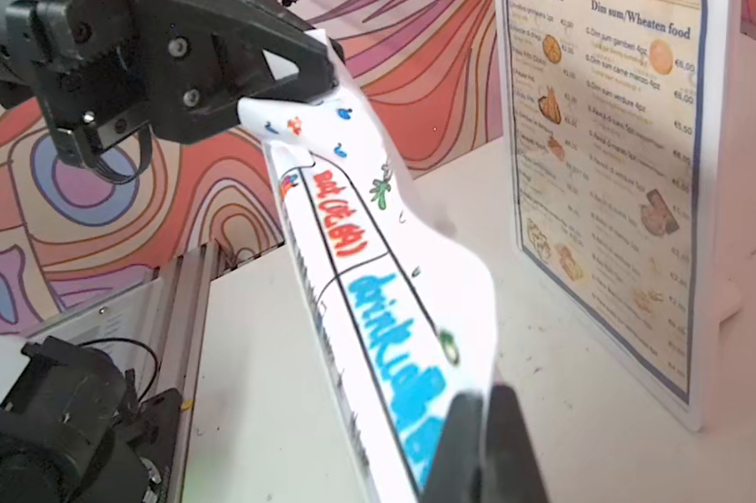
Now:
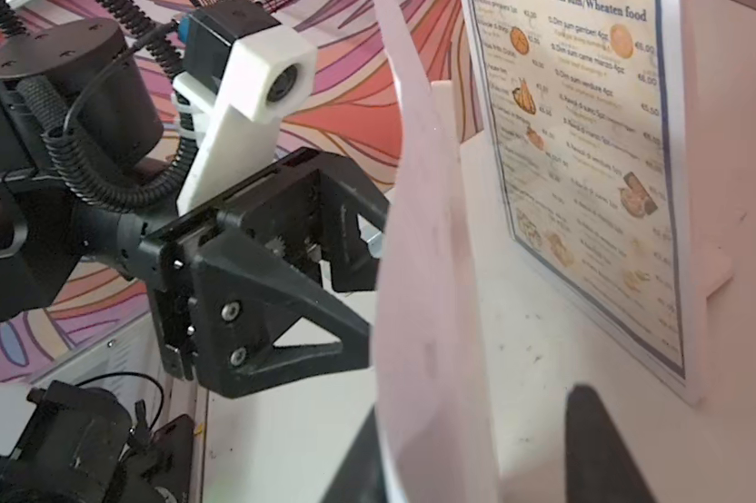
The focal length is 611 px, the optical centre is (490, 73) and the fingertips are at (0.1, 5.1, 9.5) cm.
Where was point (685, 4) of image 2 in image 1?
[731, 27]
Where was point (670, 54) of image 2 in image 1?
[710, 73]
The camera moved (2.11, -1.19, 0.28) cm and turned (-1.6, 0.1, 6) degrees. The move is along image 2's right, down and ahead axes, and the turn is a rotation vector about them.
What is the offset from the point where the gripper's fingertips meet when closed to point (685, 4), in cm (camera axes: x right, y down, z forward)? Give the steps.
In image 1: (731, 27)
Lens distortion: small
Corrected for the turn = (731, 27) rotated by (1.6, -0.1, -6) degrees = (723, -15)
Parallax in x = 723 − 685 = 38 px
Pixels from centre = 723 − 490 = 233 px
Depth = (focal length × move right − pixels from centre × move ahead) ÷ parallax = (611 × 2.11 − 233 × 0.28) ÷ 38 = (1289.21 − 65.24) ÷ 38 = 1223.97 ÷ 38 = 32.2 cm
Right of the camera ≈ 10.3 cm
Down from the camera ≈ -3.4 cm
Offset = (right, down, depth) − fingertips = (10.3, -3.4, 32.2) − (0.1, 5.1, 9.5) = (10.2, -8.5, 22.7) cm
Between the fingers? no
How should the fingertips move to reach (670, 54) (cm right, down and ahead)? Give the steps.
In image 1: (710, 73)
Lens distortion: small
Corrected for the turn = (710, 73) rotated by (1.6, -0.1, -6) degrees = (707, 33)
Parallax in x = 707 − 670 = 37 px
Pixels from centre = 707 − 490 = 217 px
Depth = (focal length × move right − pixels from centre × move ahead) ÷ parallax = (611 × 2.11 − 217 × 0.28) ÷ 37 = (1289.21 − 60.76) ÷ 37 = 1228.45 ÷ 37 = 33.2 cm
Right of the camera = (x − centre x) × depth ÷ focal length = (670 − 490) × 33.2 ÷ 611 = 9.8 cm
Down from the camera = (y − centre y) × depth ÷ focal length = (54 − 73) × 33.2 ÷ 611 = -1.0 cm
Offset = (right, down, depth) − fingertips = (9.8, -1.0, 33.2) − (0.1, 5.1, 9.5) = (9.7, -6.1, 23.7) cm
Between the fingers? no
